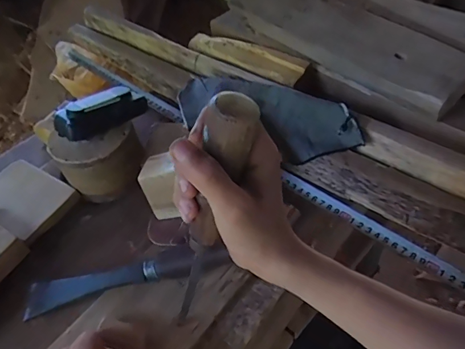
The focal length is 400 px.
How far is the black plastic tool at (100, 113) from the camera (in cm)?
46.8
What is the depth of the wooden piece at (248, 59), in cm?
60.0
